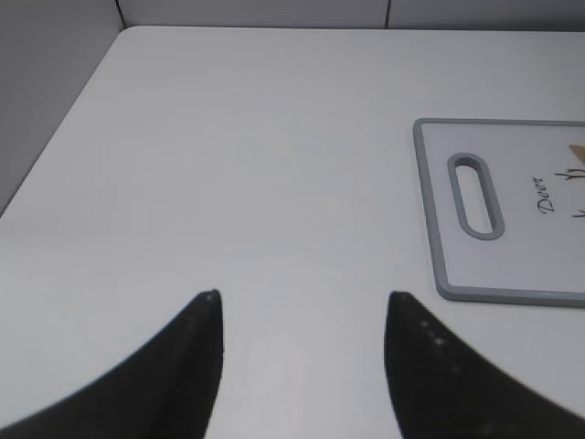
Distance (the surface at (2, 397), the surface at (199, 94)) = 14.3 inches.
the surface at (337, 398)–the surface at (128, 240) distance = 8.9 inches.
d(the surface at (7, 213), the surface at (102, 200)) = 3.5 inches.
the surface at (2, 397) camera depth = 12.7 inches.
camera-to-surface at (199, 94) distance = 21.5 inches.
